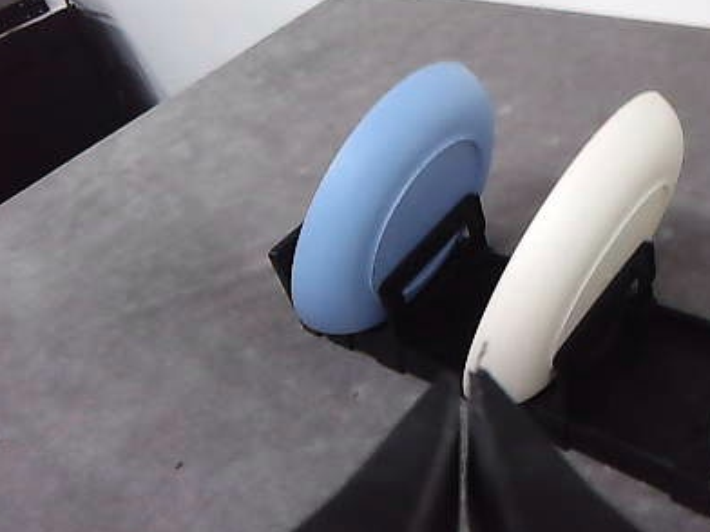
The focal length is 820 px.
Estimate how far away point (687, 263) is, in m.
0.580
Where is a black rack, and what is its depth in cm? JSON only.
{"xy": [649, 395], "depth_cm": 49.4}
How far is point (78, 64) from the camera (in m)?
1.716
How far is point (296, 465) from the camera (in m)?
0.517
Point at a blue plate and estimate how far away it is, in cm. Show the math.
Location: (419, 151)
Endpoints: (299, 315), (477, 81)
Apparent span = sqrt((477 - 299)**2 + (315 - 81)**2) = 294 px
Actual span ~ 18.4 cm
Distance from the camera = focal length * actual span / apparent span = 820 * 18.4 / 294 = 51.3 cm
